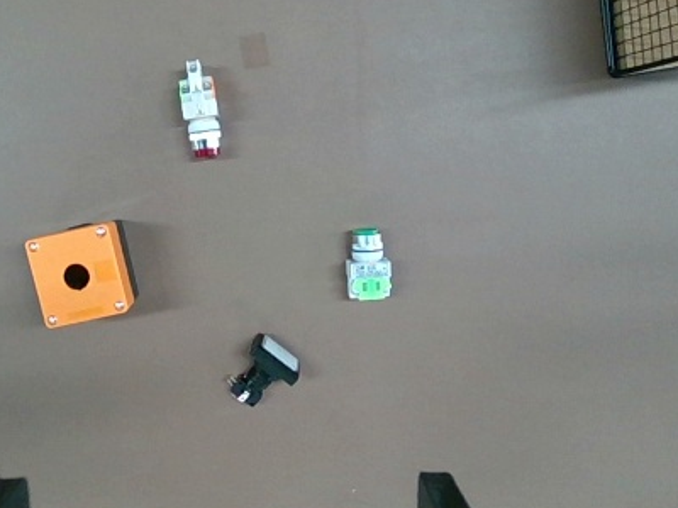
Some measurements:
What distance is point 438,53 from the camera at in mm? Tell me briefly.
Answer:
About 613 millimetres.
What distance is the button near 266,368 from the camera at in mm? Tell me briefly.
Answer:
About 599 millimetres.
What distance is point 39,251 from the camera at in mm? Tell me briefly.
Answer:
About 522 millimetres.
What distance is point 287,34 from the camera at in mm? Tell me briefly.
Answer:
About 590 millimetres.
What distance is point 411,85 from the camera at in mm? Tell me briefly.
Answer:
About 613 millimetres.
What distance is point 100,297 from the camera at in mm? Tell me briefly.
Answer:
About 535 millimetres.
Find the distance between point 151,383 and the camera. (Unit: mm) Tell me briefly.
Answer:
I'd say 612 millimetres.
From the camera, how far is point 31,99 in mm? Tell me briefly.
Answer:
Approximately 562 millimetres.
